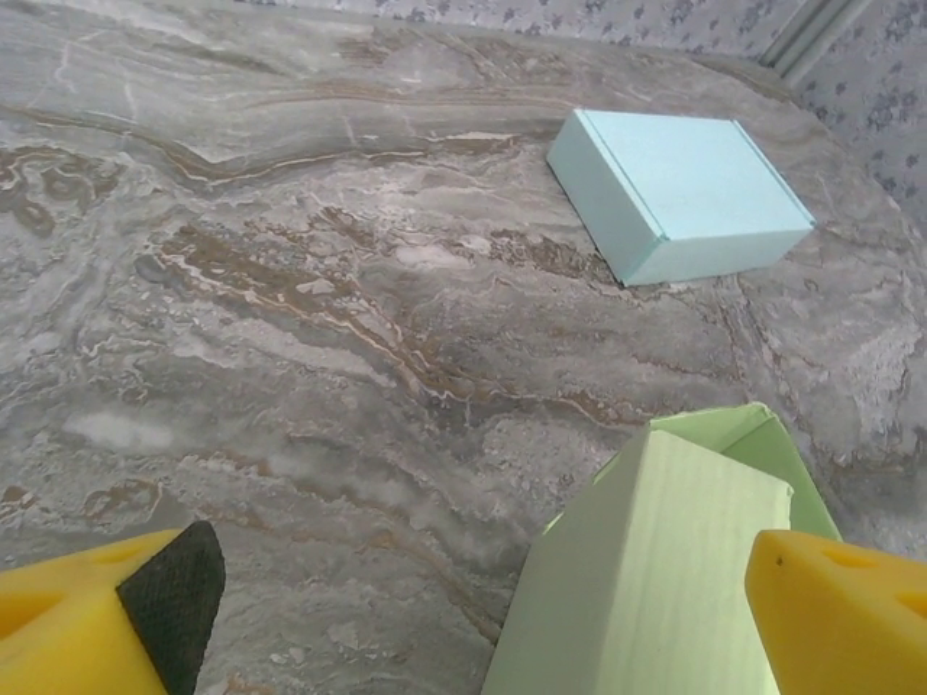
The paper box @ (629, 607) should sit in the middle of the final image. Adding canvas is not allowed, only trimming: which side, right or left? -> left
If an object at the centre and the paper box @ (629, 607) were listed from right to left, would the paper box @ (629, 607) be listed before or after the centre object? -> before
